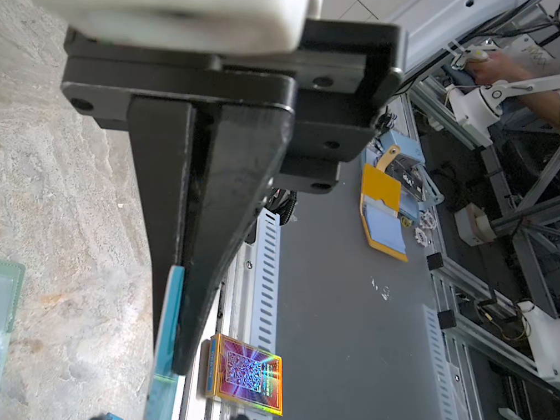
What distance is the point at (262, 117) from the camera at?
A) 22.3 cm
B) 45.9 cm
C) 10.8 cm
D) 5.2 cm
C) 10.8 cm
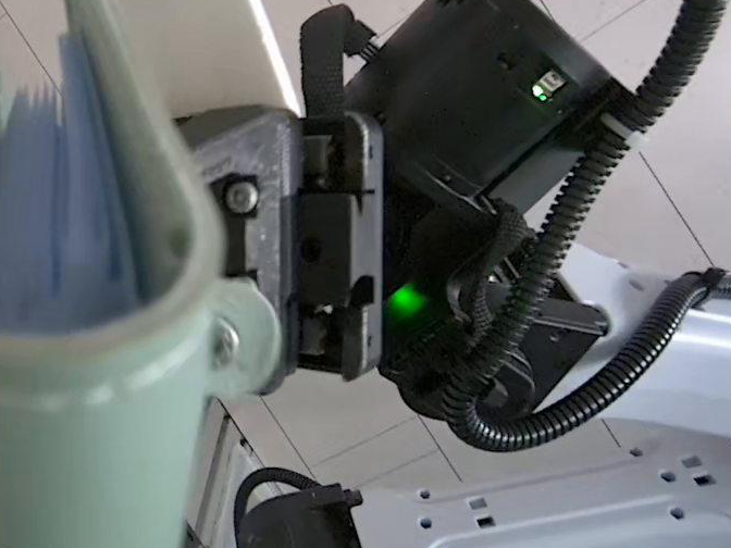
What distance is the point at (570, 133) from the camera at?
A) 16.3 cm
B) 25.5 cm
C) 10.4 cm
B) 25.5 cm
